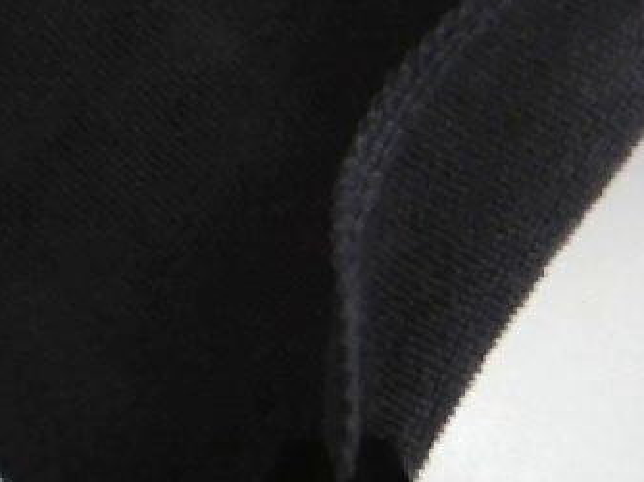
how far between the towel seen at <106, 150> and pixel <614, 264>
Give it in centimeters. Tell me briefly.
The estimated distance from pixel <614, 264> to the towel seen at <106, 150> is 9.8 centimeters.

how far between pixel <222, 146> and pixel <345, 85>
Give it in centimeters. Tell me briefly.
The estimated distance from pixel <345, 85> to pixel <222, 146> is 1.9 centimeters.

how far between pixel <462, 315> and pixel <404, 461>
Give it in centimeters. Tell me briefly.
The estimated distance from pixel <404, 461> to pixel <462, 315> is 1.9 centimeters.

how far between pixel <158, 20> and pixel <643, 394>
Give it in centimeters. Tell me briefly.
The estimated distance from pixel <643, 394> to pixel <158, 20> is 12.1 centimeters.

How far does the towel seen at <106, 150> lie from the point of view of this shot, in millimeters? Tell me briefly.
From where the picture was taken, the towel seen at <106, 150> is about 133 millimeters away.

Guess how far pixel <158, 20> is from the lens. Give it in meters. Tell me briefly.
Relative to the camera, pixel <158, 20> sits at a depth of 0.133 meters.

